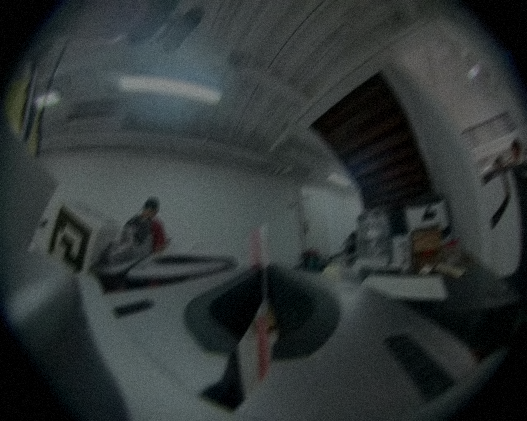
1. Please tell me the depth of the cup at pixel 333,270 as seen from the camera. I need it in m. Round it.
0.6
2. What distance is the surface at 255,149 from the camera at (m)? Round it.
2.5
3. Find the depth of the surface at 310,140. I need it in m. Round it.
2.0
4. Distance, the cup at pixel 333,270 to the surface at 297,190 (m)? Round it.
2.8
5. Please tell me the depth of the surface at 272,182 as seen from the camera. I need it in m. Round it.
2.9
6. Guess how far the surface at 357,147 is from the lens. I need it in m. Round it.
1.7
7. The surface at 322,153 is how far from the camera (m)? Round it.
2.7
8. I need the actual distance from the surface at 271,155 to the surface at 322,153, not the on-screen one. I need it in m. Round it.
1.3
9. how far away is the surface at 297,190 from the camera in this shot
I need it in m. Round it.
3.3
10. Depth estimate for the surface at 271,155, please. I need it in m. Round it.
2.6
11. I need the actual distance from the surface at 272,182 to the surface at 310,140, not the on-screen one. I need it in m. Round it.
1.3
